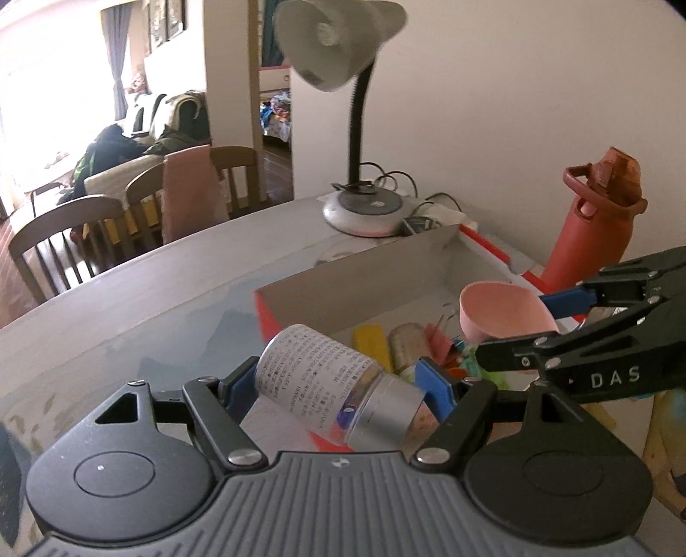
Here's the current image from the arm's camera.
Compute the depth of the surface at (170, 205) in camera coordinates. Tell me briefly.
Measured from the camera, the surface at (170, 205) is 0.839 m away.
What distance is there between the surface at (299, 396) and the surface at (91, 129)? Tell me briefly.
distance from the surface at (299, 396) to the surface at (91, 129) is roughly 4.406 m
What is the distance between the camera and the surface at (444, 501)? Tell me briefly.
The estimated depth of the surface at (444, 501) from the camera is 0.046 m.
